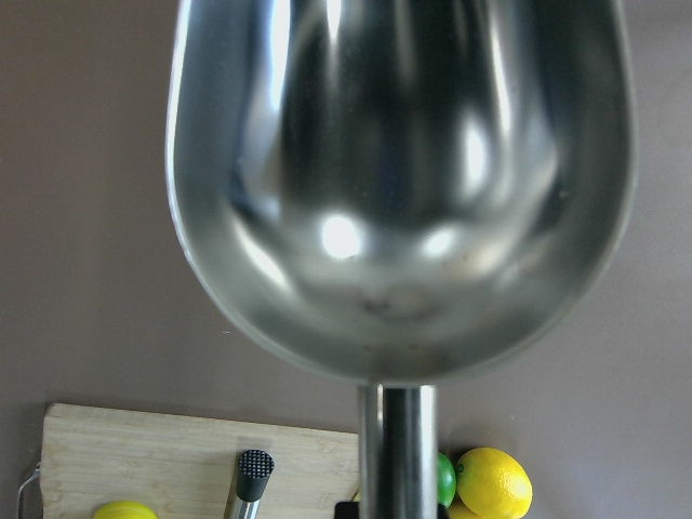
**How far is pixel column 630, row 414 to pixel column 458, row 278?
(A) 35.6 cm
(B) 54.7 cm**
B

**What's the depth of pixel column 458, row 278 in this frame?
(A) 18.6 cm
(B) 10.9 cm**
B

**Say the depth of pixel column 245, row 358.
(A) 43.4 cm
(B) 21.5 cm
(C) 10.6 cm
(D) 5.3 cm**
A

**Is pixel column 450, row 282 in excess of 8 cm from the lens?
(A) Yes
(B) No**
A

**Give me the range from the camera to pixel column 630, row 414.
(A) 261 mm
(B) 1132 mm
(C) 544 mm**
C

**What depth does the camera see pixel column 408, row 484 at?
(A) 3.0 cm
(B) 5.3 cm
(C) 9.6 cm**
C

